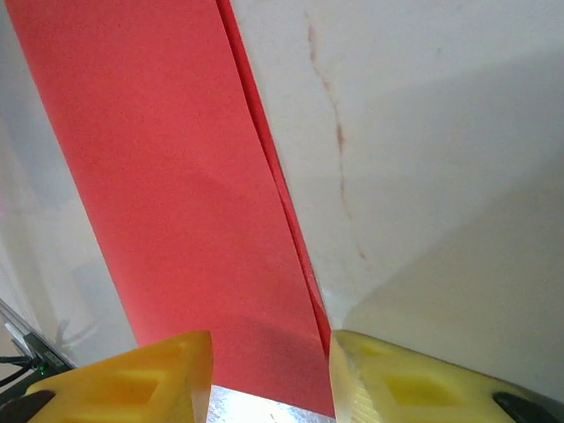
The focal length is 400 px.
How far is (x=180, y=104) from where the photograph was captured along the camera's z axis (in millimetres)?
93

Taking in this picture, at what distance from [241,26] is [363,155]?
3.3 centimetres

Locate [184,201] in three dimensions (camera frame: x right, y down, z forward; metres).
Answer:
(-0.027, -0.003, 0.110)

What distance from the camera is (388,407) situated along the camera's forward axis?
61mm

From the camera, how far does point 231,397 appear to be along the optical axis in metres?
0.146

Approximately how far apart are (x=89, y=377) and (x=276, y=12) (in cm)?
7.1

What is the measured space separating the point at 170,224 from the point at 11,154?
14.4 cm

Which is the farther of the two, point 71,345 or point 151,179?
point 71,345

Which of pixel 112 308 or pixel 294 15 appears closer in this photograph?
pixel 294 15

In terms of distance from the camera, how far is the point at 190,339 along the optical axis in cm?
8.4

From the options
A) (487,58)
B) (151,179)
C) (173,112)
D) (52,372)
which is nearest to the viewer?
(487,58)

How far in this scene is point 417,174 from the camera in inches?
2.44

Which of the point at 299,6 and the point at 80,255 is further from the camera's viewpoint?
the point at 80,255

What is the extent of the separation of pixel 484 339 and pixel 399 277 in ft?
0.054

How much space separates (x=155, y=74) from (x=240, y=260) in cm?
5.1

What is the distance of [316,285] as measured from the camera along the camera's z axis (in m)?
0.089

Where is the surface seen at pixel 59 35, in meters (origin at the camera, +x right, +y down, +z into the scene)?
(-0.068, -0.054, 0.118)

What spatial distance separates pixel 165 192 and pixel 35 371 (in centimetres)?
43.7

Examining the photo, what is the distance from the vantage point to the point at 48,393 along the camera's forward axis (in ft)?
0.206

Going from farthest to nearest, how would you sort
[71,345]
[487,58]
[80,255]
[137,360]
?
[71,345] → [80,255] → [137,360] → [487,58]

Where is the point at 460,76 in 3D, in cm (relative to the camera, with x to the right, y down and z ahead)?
(2.4, -1.8, 5.2)

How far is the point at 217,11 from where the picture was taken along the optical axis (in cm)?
7.4

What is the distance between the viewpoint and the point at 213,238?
108 millimetres
